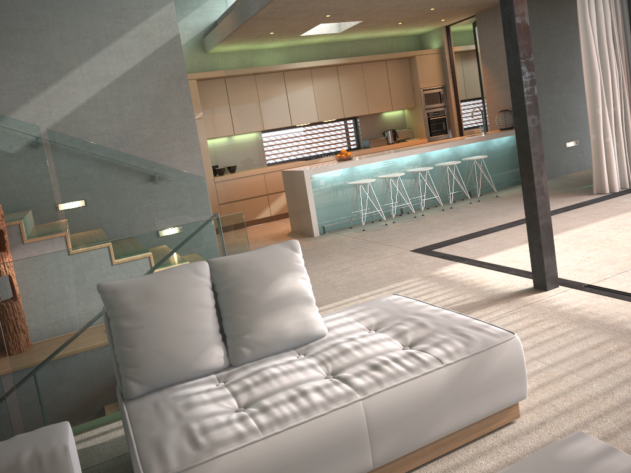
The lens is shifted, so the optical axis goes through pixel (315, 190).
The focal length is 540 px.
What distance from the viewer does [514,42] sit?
371 centimetres

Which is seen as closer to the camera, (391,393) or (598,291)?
(391,393)

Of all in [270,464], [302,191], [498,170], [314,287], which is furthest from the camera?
[498,170]

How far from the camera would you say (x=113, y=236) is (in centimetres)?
492

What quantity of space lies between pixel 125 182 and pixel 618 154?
6.06m

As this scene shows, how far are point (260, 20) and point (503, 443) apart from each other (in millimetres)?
6205

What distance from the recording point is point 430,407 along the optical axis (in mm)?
2108

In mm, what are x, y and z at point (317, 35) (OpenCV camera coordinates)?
(36, -2604, 9119)

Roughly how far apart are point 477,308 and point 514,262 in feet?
3.95

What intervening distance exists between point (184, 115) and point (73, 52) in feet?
4.45

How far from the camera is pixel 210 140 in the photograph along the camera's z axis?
30.5ft

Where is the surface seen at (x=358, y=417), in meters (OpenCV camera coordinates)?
(0.16, 0.83, 1.98)

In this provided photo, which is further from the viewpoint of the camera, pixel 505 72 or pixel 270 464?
pixel 505 72

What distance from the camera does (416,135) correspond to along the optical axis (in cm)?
1068

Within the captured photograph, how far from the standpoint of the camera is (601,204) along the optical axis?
21.4ft

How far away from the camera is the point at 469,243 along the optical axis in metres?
5.65

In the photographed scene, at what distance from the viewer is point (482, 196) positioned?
27.2 ft

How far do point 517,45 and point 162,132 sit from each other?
415 centimetres

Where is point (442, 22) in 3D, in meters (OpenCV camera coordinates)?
(2.30, -3.05, 9.86)

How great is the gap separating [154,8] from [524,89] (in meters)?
4.40

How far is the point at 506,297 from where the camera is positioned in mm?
3886

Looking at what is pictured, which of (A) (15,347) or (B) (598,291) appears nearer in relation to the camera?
(A) (15,347)

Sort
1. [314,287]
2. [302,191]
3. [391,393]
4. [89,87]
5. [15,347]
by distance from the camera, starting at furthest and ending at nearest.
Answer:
[302,191]
[89,87]
[314,287]
[15,347]
[391,393]
